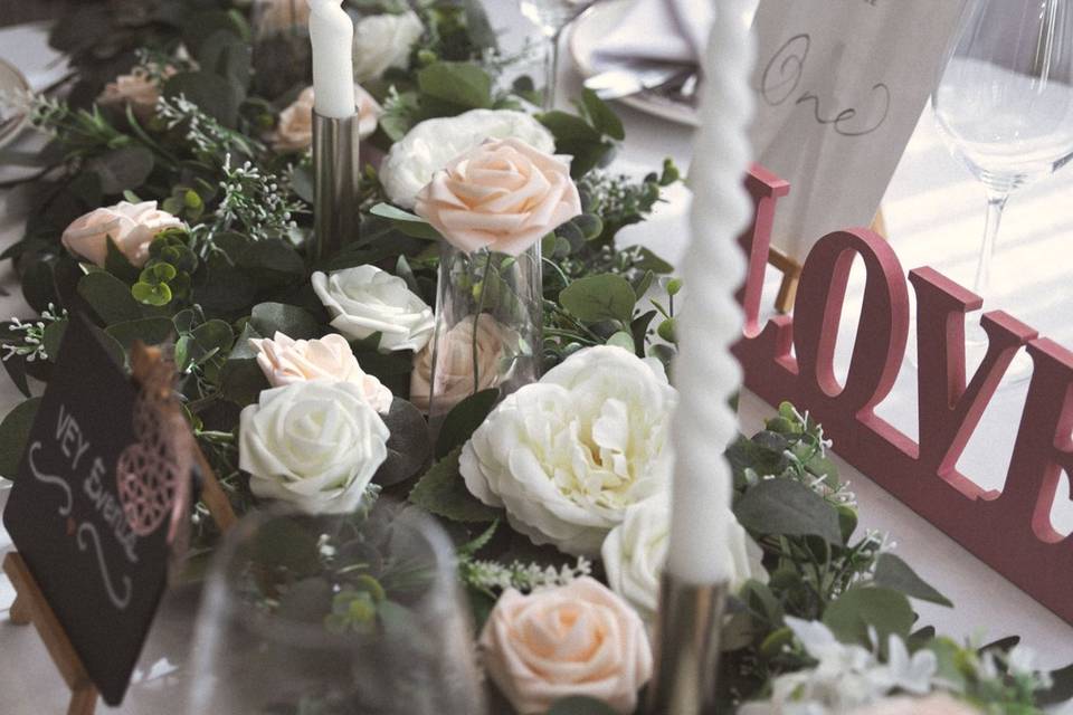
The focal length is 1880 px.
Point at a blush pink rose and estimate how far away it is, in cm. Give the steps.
Position in the image: (500, 197)
Endpoints: (415, 208), (577, 188)
Apparent size = √((577 − 415)² + (208 − 188)²) = 163 px
Actual size ≈ 8.1 cm
Distance = focal length × actual size ÷ apparent size = 1880 × 8.1 ÷ 163 = 93.4 cm
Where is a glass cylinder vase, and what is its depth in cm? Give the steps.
Position in the image: (481, 329)
Endpoints: (434, 431), (537, 241)
Apparent size = √((537 − 434)² + (431 − 241)²) = 216 px
Actual size ≈ 11.5 cm
Distance = focal length × actual size ÷ apparent size = 1880 × 11.5 ÷ 216 = 100.1 cm
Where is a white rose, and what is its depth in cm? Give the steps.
Position in the image: (575, 448)
Endpoints: (496, 506), (664, 377)
Apparent size = √((664 − 496)² + (506 − 377)²) = 212 px
Actual size ≈ 10.4 cm
Distance = focal length × actual size ÷ apparent size = 1880 × 10.4 ÷ 212 = 92.2 cm
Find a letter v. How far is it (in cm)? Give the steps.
Position in the image: (949, 371)
Endpoints: (953, 485), (958, 286)
Apparent size = √((958 − 953)² + (485 − 286)²) = 199 px
Actual size ≈ 10.7 cm
Distance = focal length × actual size ÷ apparent size = 1880 × 10.7 ÷ 199 = 101.1 cm
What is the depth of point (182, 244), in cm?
109.0
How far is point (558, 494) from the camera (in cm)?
90.1
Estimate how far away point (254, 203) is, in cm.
112.3
